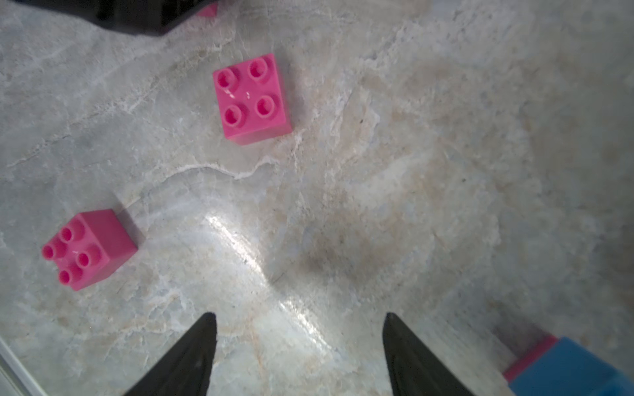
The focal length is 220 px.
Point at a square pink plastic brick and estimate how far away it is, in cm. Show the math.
Position in the image: (249, 85)
Edges: (219, 107), (283, 93)
Span in pixels = sqrt((283 - 219)**2 + (107 - 93)**2) = 66 px
True span ~ 3.2 cm
Distance from the camera = focal length * true span / span in pixels = 220 * 3.2 / 66 = 10.7 cm
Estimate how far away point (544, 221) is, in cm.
11.0
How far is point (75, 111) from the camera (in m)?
0.141
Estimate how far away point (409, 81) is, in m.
0.114
